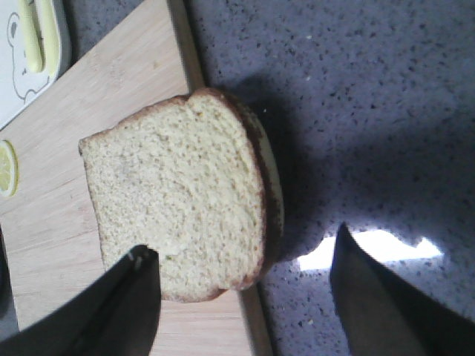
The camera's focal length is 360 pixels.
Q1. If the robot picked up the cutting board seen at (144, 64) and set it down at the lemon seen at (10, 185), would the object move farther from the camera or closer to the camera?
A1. Farther.

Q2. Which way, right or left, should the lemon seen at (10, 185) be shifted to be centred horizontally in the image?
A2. Right.

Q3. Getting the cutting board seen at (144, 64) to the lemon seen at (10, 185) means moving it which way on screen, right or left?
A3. Left.

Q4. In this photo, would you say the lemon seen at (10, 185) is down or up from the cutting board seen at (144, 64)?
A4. Down.

